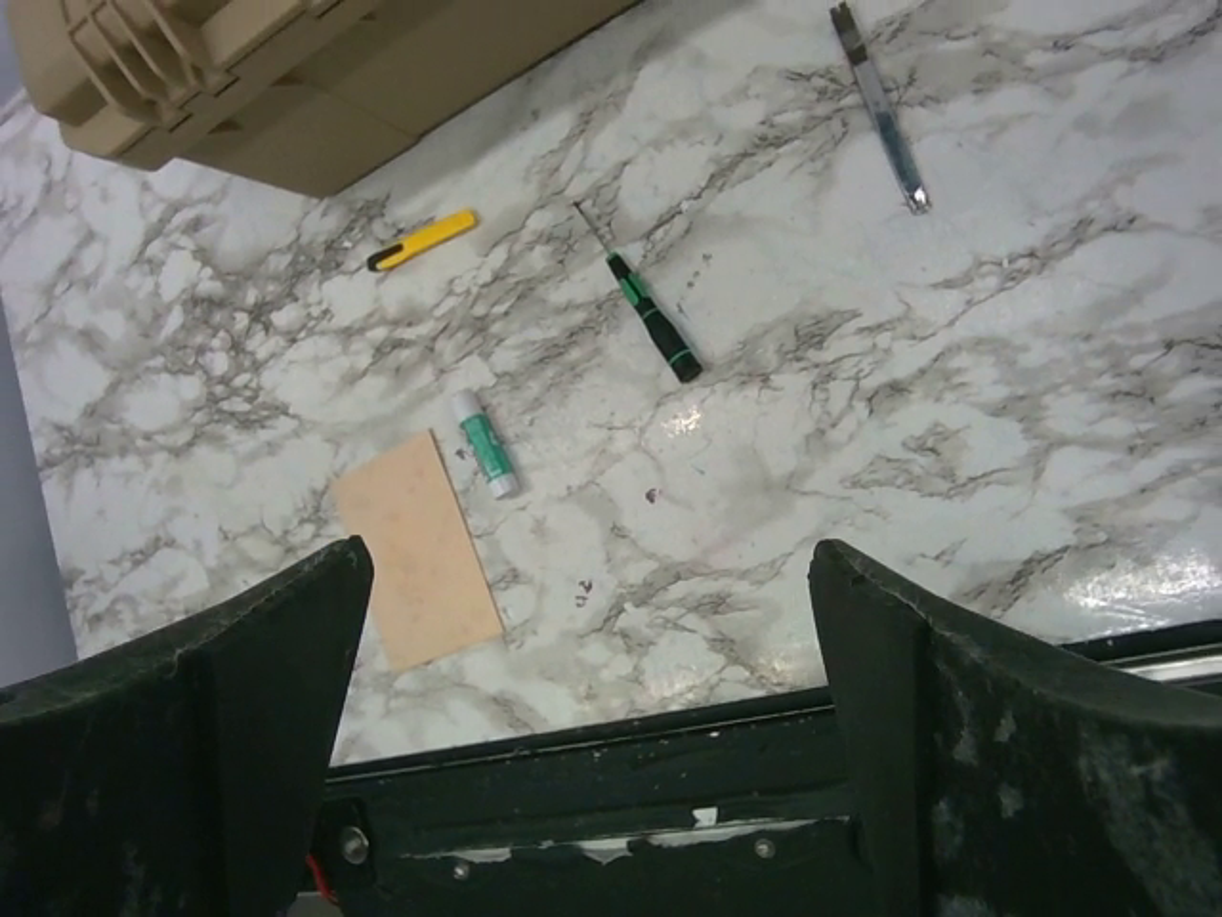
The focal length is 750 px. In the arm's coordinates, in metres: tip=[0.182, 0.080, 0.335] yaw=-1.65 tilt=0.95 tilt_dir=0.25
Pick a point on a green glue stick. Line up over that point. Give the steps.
Green glue stick: pixel (485, 444)
Where the gripper would land: (837, 495)
Error right in the picture ≈ -0.238 m
Error up in the picture ≈ 0.036 m
Picture right, in the arm's axes = (cos(yaw), sin(yaw)) = (cos(-1.65), sin(-1.65)) = (-0.079, -0.997)
Picture up, in the arm's axes = (-sin(yaw), cos(yaw)) = (0.997, -0.079)
Move = error right · picture right + error up · picture up = -0.238 · (-0.079, -0.997) + 0.036 · (0.997, -0.079) = (0.055, 0.234) m
Goal = tip + move = (0.182, 0.080) + (0.055, 0.234) = (0.237, 0.314) m
Distance to move = √(0.055² + 0.234²) = 0.240 m
Already lined up (within 0.02 m)? 0.240 ≥ 0.02, so no
